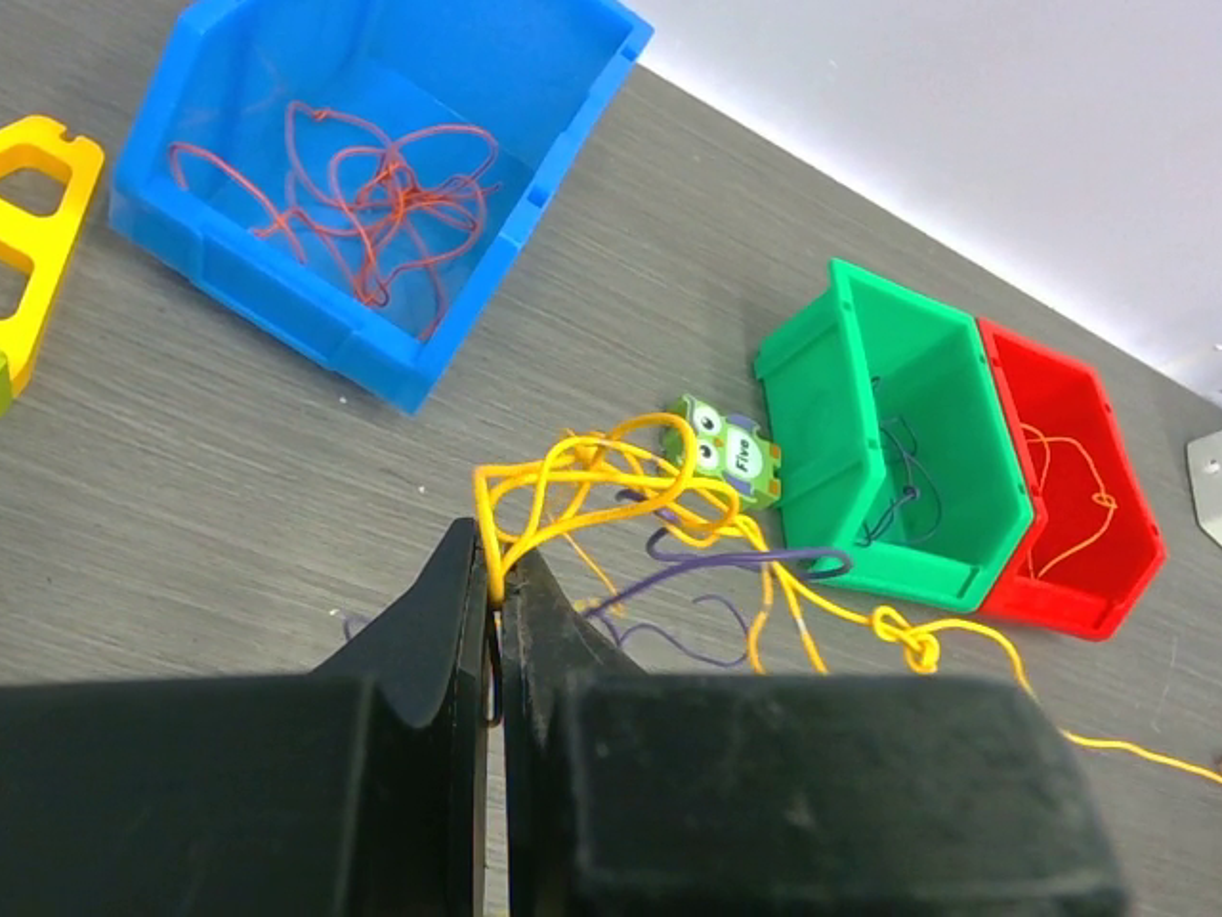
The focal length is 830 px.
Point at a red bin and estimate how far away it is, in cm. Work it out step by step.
Location: (1089, 554)
Edge pixels: (1071, 359), (1073, 634)
Size in pixels = √((1073 - 1071)² + (634 - 359)²) = 275 px
Physical size ≈ 18.2 cm
Distance = focal length × physical size / size in pixels = 830 × 18.2 / 275 = 54.9 cm
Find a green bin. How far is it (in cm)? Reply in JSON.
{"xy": [904, 478], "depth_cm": 52.5}
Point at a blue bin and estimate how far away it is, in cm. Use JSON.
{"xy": [510, 67], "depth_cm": 46.5}
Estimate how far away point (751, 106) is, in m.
0.66
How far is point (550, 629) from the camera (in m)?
0.10
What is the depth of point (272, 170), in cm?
41.8
